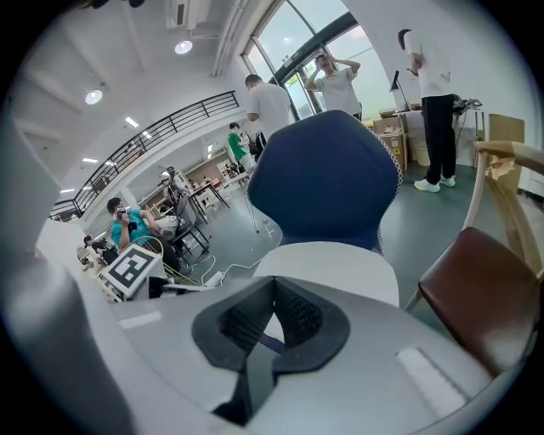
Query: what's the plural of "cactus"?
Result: Cacti or cactuses
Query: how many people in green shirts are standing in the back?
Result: Just one
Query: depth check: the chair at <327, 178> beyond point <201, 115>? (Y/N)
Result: N
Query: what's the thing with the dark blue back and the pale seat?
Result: It's a chair.
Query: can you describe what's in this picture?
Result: A fisheye view past a black gripper shows a bright, high-ceilinged workspace with chairs, tables, several people and a railed upper level.
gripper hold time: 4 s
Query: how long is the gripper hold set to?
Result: The gripper hold time is set to 4 s.
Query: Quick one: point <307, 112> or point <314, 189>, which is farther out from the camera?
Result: point <307, 112>
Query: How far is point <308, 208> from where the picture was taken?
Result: 39.7 centimeters
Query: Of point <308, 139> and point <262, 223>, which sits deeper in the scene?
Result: point <262, 223>
